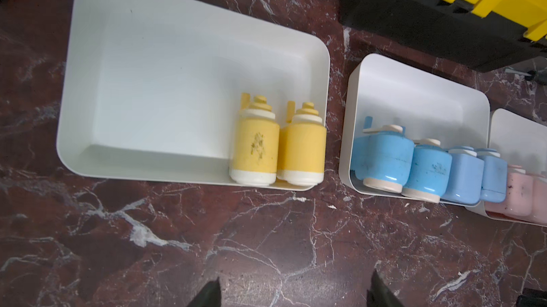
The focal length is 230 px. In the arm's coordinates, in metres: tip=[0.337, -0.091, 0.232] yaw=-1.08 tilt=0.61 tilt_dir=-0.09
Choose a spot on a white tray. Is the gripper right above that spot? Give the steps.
White tray: at (166, 56)
Going straight down, the gripper lands at: (234, 207)
Gap right in the picture ≈ -0.080 m
Gap up in the picture ≈ 0.173 m
Picture right, in the arm's axes = (cos(yaw), sin(yaw)) = (cos(-1.08), sin(-1.08)) = (0.471, -0.882)
Picture up, in the arm's axes = (-sin(yaw), cos(yaw)) = (0.882, 0.471)
Move = gap right × picture right + gap up × picture up = -0.080 × (0.471, -0.882) + 0.173 × (0.882, 0.471) = (0.115, 0.152) m
New position = tip + move = (0.337, -0.091) + (0.115, 0.152) = (0.452, 0.061) m
Distance to move = √(0.115² + 0.152²) = 0.191 m
Lined up (within 0.02 m)? 0.191 ≥ 0.02, so no
